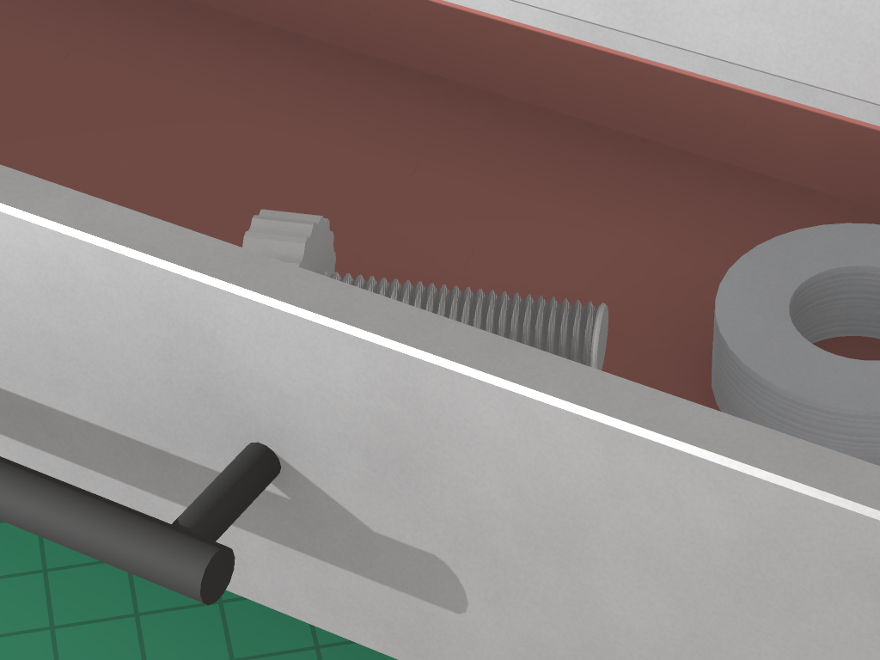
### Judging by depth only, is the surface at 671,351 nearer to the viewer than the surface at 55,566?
Yes.

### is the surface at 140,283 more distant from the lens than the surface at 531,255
No.

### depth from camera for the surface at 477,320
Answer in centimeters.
56.0 cm.

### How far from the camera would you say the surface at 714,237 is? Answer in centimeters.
61.9 cm.

